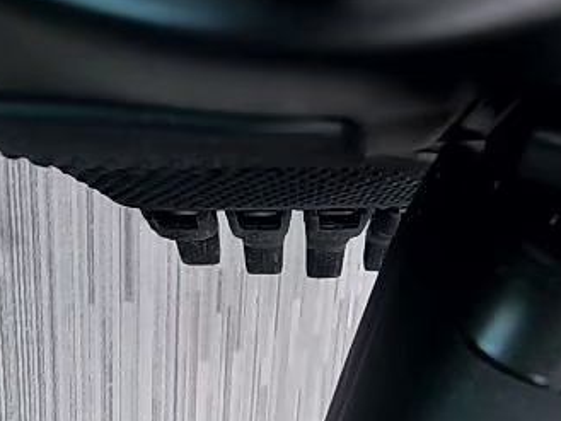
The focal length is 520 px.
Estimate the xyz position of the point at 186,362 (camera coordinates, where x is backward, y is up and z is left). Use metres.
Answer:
(-0.945, -0.283, 0.173)

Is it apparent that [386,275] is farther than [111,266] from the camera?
No

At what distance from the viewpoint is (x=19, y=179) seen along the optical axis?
67.9cm

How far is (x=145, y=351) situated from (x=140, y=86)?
86.8 centimetres

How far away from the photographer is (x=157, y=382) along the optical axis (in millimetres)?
889

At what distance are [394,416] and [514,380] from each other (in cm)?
1.4

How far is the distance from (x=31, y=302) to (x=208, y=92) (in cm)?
72.8

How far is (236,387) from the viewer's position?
42.16 inches

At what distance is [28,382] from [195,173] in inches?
28.72

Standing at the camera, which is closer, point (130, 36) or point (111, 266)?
point (130, 36)

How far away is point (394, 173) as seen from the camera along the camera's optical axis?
0.084 metres

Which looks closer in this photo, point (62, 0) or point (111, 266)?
point (62, 0)

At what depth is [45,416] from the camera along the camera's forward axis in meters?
0.715

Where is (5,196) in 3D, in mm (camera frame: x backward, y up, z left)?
(-666, 13, 332)

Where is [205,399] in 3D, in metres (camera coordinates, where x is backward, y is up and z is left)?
(-0.996, -0.377, 0.148)

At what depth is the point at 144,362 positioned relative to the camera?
2.819 ft

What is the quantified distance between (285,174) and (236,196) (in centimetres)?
1.5

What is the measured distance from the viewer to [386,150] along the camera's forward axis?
0.211 feet

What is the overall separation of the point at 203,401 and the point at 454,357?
101.9cm

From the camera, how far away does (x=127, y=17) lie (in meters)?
0.052

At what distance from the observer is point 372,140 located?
6.2 centimetres
